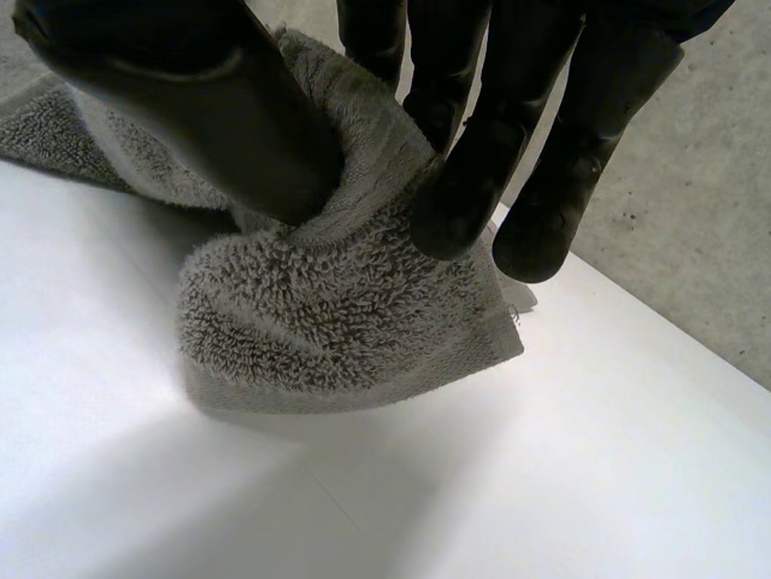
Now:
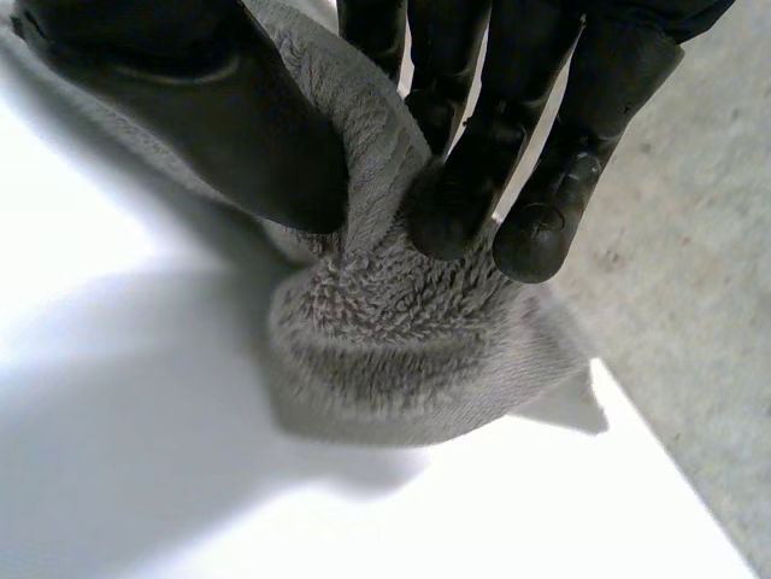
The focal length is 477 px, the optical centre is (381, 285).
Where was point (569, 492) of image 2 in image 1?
[661, 417]
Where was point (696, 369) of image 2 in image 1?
[737, 288]
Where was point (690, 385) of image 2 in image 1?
[737, 303]
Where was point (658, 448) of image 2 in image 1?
[728, 367]
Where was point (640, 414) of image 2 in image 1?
[701, 343]
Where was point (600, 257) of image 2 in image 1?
[618, 220]
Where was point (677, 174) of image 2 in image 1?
[660, 131]
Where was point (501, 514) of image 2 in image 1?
[612, 443]
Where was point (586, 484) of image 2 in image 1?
[673, 408]
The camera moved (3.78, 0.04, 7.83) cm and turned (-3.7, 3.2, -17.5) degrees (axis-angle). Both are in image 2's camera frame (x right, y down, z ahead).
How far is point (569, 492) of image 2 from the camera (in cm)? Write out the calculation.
Same point in image 1: (661, 417)
Lens distortion: small
Corrected for the turn = (661, 417) rotated by (3.7, -3.2, 17.5) degrees = (577, 452)
Disparity in y = 452 − 492 = -40 px
Pixels from centre = 452 − 285 = 167 px
Depth = (focal length × move down − pixels from centre × move ahead) / disparity = (477 × 0.04 − 167 × 7.83) / (-40) = (19.08 − 1307.61) / (-40) = -1288.53 / (-40) = 32.2 cm
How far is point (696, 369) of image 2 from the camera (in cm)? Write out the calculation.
Same point in image 1: (737, 288)
Lens distortion: small
Corrected for the turn = (737, 288) rotated by (3.7, -3.2, 17.5) degrees = (684, 357)
Disparity in x = 684 − 696 = -12 px
Pixels from centre = 684 − 381 = 303 px
Depth = (focal length × move right − pixels from centre × move ahead) / disparity = (477 × 3.78 − 303 × 7.83) / (-12) = (1803.06 − 2372.49) / (-12) = -569.43 / (-12) = 47.5 cm
